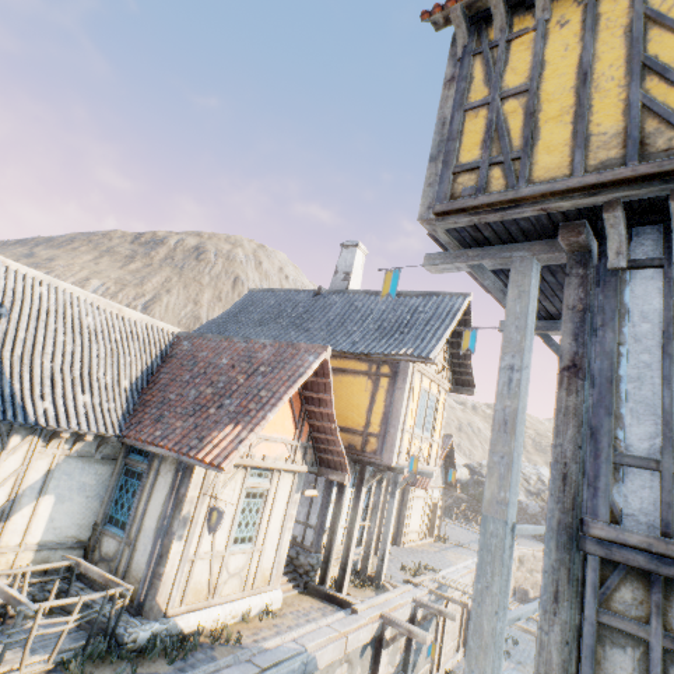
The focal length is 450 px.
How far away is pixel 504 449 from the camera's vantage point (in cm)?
463

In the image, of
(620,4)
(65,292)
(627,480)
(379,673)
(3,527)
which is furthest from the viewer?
(379,673)

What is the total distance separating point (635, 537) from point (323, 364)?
814 centimetres

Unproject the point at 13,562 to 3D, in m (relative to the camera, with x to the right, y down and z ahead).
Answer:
(-6.08, 4.21, 8.86)

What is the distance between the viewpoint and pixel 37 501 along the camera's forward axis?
9100 mm

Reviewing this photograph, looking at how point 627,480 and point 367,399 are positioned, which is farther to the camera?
point 367,399

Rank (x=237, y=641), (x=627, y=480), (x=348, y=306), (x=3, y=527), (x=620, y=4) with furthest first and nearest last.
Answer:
(x=348, y=306)
(x=237, y=641)
(x=3, y=527)
(x=620, y=4)
(x=627, y=480)

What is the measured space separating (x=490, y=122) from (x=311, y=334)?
37.1ft

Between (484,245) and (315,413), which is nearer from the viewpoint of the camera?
(484,245)

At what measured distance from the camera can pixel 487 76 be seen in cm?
527

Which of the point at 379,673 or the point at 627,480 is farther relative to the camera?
the point at 379,673

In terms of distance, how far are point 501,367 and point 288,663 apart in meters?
7.74

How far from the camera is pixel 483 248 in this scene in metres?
5.48

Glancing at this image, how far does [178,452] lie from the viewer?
9044 mm

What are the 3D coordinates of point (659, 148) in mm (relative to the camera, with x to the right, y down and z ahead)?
(2826, -1654, 3757)

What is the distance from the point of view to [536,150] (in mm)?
4530

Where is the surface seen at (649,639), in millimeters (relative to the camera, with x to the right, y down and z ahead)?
(2281, 2190, 3372)

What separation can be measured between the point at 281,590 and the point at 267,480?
3790 millimetres

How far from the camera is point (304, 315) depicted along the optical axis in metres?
17.3

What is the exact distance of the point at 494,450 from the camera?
15.4ft

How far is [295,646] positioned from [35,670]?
463 centimetres

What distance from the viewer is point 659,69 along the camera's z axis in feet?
12.9

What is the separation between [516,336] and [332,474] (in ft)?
28.6
